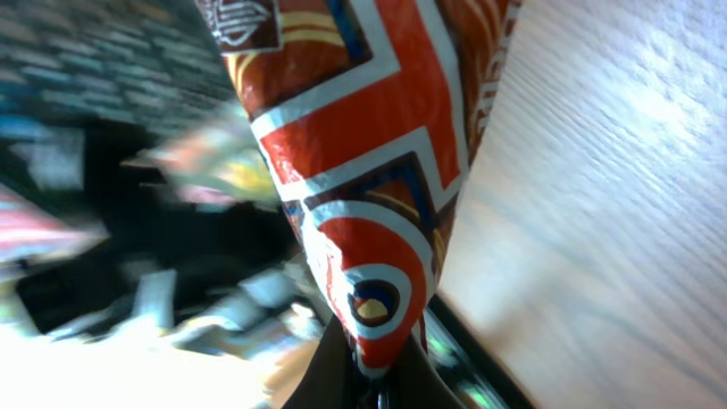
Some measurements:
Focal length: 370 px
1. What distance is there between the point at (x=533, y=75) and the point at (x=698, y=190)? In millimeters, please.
72 millimeters
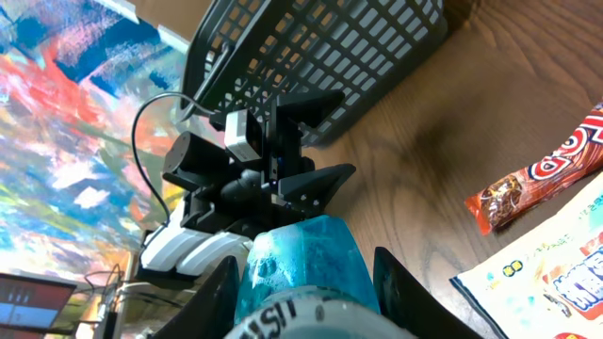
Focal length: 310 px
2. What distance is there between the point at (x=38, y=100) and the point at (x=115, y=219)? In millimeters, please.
607 millimeters
